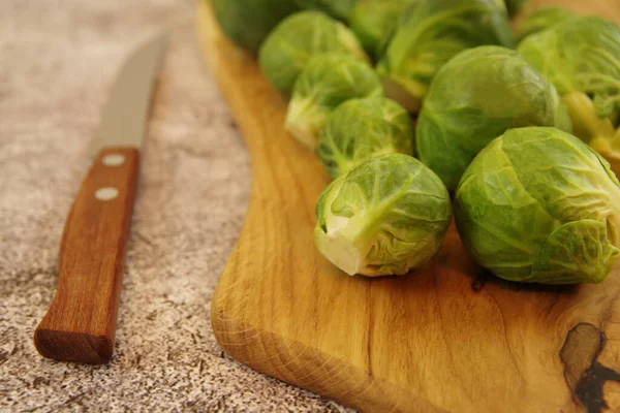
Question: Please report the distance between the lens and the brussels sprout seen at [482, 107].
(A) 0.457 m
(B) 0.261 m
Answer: B

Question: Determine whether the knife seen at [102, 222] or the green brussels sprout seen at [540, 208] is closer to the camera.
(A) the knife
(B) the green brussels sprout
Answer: B

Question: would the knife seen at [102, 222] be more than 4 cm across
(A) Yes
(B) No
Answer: B

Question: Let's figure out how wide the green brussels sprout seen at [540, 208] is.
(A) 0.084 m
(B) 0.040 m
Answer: B

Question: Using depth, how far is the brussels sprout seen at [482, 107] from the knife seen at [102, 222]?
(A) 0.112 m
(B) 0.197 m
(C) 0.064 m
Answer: A

